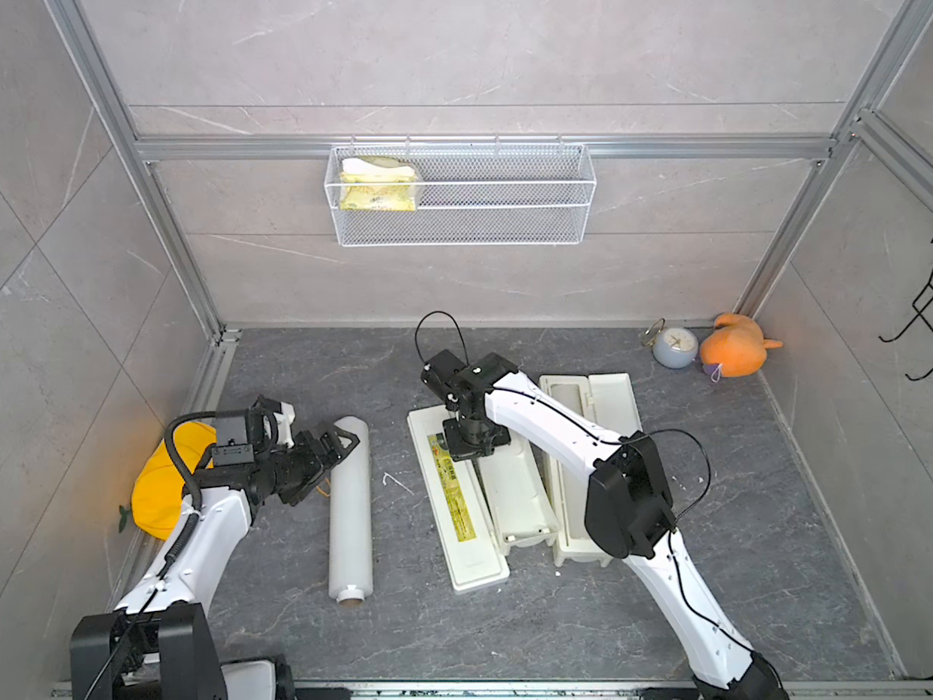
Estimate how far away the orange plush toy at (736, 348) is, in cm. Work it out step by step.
True size: about 11.5 cm
Edges: (713, 328), (759, 367)
Apparent size = sqrt((759 - 713)^2 + (367 - 328)^2) = 60 px
Focal length: about 550 px
Distance from the camera = focal length * true size / apparent size = 550 * 11.5 / 60 = 105.4 cm
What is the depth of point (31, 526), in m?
0.747
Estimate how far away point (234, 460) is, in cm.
68.0
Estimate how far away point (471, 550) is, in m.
0.877
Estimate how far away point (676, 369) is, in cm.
114.8
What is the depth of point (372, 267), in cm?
115.4
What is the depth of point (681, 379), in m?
1.136
